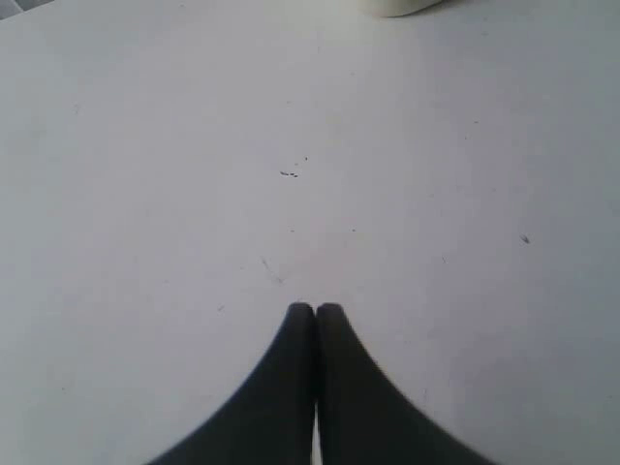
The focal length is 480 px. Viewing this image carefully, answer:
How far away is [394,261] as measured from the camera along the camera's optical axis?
9.66 inches

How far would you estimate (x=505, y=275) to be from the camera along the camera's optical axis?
224 millimetres

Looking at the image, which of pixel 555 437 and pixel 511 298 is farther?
pixel 511 298

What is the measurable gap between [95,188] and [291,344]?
304mm

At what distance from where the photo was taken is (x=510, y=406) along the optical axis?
0.187m

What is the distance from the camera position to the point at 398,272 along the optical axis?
0.240 metres

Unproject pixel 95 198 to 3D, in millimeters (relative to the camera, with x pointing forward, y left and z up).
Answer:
(345, 153, 9)

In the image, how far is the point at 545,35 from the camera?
0.336 meters

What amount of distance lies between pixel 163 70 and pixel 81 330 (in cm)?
26.2

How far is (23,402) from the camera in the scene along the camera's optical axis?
24.9 centimetres

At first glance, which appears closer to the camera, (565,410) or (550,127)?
(565,410)

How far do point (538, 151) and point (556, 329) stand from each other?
0.110 metres

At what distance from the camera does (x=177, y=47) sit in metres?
0.467

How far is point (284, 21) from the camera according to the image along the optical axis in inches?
17.70

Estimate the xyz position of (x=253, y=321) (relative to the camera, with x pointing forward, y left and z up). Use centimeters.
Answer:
(24.4, 2.8, -5.6)

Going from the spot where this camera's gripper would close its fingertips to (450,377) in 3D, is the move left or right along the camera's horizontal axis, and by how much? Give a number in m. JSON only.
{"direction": "right", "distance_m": 0.058}

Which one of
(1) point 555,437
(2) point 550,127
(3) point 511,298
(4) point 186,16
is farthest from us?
(4) point 186,16

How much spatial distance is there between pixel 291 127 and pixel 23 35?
1.465ft

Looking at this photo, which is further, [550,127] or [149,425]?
[550,127]

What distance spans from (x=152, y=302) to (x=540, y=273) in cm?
20.1

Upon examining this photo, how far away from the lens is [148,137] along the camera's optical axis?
1.239 ft

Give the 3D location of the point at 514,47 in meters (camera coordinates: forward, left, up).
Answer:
(0.336, -0.144, 0.114)

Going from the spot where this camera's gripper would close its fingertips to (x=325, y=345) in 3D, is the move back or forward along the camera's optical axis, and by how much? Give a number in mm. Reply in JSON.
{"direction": "back", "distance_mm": 26}

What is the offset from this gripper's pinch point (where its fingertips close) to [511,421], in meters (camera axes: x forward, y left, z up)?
(0.064, -0.075, -0.048)

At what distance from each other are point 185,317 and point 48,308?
94 millimetres

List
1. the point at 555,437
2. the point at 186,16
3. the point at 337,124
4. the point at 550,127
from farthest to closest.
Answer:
the point at 186,16 > the point at 337,124 > the point at 550,127 > the point at 555,437

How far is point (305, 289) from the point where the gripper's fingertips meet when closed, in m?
0.129
